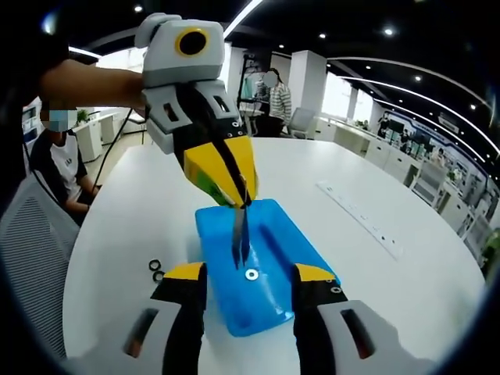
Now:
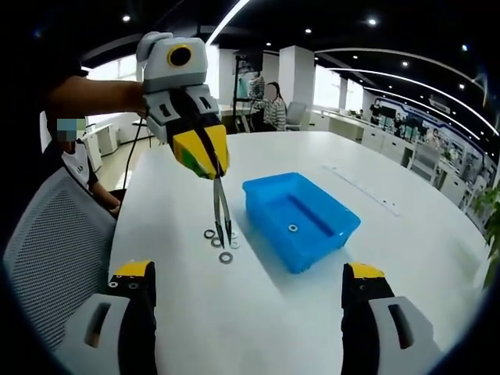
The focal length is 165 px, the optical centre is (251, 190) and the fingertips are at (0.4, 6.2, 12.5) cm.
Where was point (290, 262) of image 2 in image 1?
[229, 325]
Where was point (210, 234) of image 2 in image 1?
[155, 266]
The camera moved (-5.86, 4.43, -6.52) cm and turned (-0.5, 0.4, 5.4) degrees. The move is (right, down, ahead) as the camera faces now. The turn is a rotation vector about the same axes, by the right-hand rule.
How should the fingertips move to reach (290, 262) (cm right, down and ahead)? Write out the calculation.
Same point in image 1: (229, 325)
Lens distortion: too large to triangulate
Depth by eye ~ 18.9 cm
Right of the camera ~ 4.9 cm
Down from the camera ~ 8.9 cm
Offset = (right, down, depth) - fingertips = (4.9, 8.9, 18.9) - (0.4, 6.2, 12.5) = (4.5, 2.7, 6.4) cm
Would the fingertips close on that exact spot? no
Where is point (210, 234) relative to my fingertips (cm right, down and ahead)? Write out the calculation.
Same point in image 1: (155, 266)
Lens distortion: too large to triangulate
Depth by eye ~ 24.5 cm
Right of the camera ~ -6.3 cm
Down from the camera ~ 6.8 cm
Offset = (right, down, depth) - fingertips = (-6.3, 6.8, 24.5) - (0.4, 6.2, 12.5) = (-6.7, 0.6, 12.0) cm
Would the fingertips close on that exact spot? no
